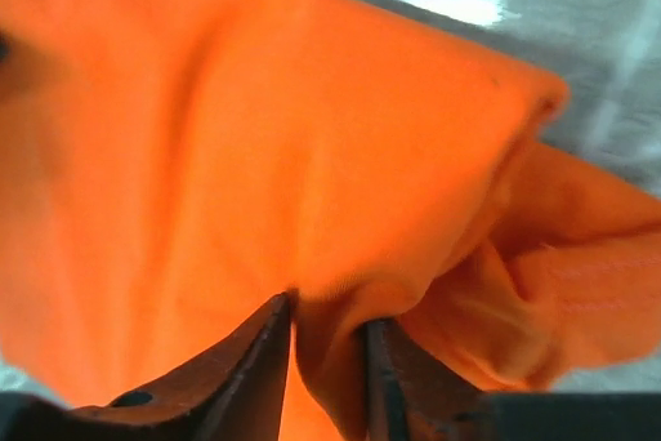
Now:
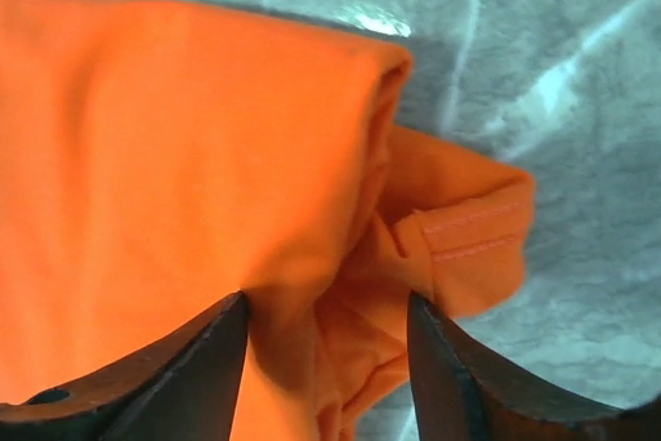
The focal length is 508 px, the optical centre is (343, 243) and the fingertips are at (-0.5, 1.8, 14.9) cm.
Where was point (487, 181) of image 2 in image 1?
[637, 218]
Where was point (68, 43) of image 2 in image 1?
[182, 18]
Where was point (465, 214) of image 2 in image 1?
[607, 260]
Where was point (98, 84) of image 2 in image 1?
[207, 70]
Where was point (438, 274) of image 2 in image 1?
[564, 324]
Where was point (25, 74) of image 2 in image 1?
[135, 48]
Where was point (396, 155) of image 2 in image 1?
[529, 177]
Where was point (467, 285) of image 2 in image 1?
[596, 340]
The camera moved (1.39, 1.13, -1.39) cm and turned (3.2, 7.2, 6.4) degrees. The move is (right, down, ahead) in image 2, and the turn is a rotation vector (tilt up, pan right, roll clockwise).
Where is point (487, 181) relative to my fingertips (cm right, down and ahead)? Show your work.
Same point in image 1: (637, 218)
Lens distortion: small
Corrected for the turn = (637, 218) rotated by (-3.2, -7.2, -6.4) degrees = (554, 220)
Parallax in x = 554 - 487 = 67 px
Pixels from centre = 554 - 343 = 211 px
Depth = (focal length * move right - pixels from centre * move ahead) / parallax = (508 * 1.39 - 211 * (-1.39)) / 67 = (706.12 - (-293.29)) / 67 = 999.41 / 67 = 14.9 cm
Right of the camera = (x - centre x) * depth / focal length = (487 - 343) * 14.9 / 508 = 4.2 cm
Down from the camera = (y - centre y) * depth / focal length = (181 - 243) * 14.9 / 508 = -1.8 cm
From the fingertips = (right, down, depth) - fingertips = (4.2, -1.8, 14.9) - (-0.5, 1.8, 14.9) = (4.7, -3.6, 0.0) cm
Would closing now pinch that exact spot? no
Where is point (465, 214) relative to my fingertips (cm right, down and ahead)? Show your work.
Same point in image 1: (607, 260)
Lens distortion: small
Corrected for the turn = (607, 260) rotated by (-3.2, -7.2, -6.4) degrees = (533, 262)
Parallax in x = 533 - 465 = 68 px
Pixels from centre = 533 - 343 = 190 px
Depth = (focal length * move right - pixels from centre * move ahead) / parallax = (508 * 1.39 - 190 * (-1.39)) / 68 = (706.12 - (-264.1)) / 68 = 970.22 / 68 = 14.3 cm
Right of the camera = (x - centre x) * depth / focal length = (465 - 343) * 14.3 / 508 = 3.4 cm
Down from the camera = (y - centre y) * depth / focal length = (214 - 243) * 14.3 / 508 = -0.8 cm
From the fingertips = (right, down, depth) - fingertips = (3.4, -0.8, 14.3) - (-0.5, 1.8, 14.9) = (3.9, -2.6, -0.6) cm
Would closing now pinch that exact spot? no
